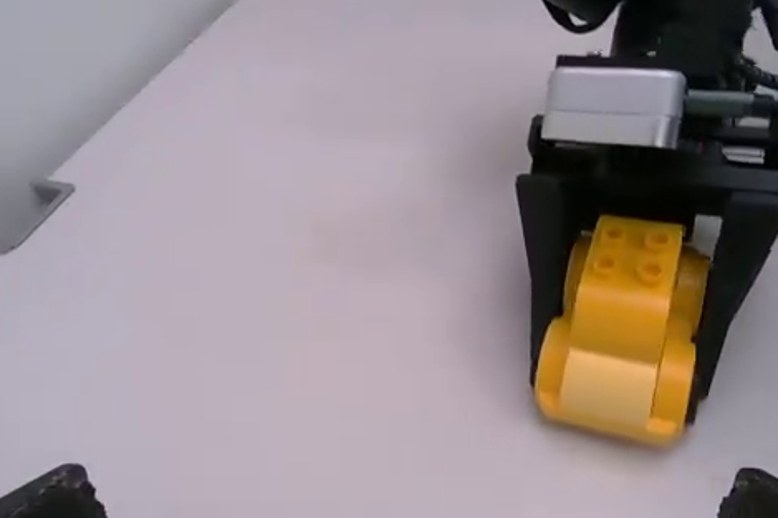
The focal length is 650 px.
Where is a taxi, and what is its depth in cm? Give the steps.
Pixel: (623, 313)
Endpoints: (605, 434), (638, 219)
Span in the image = √((638 − 605)² + (434 − 219)²) = 218 px
Physical span ≈ 8.4 cm
Distance = focal length × physical span / span in the image = 650 × 8.4 / 218 = 25.0 cm
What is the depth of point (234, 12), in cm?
57.9
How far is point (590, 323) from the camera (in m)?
0.239
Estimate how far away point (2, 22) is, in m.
0.420
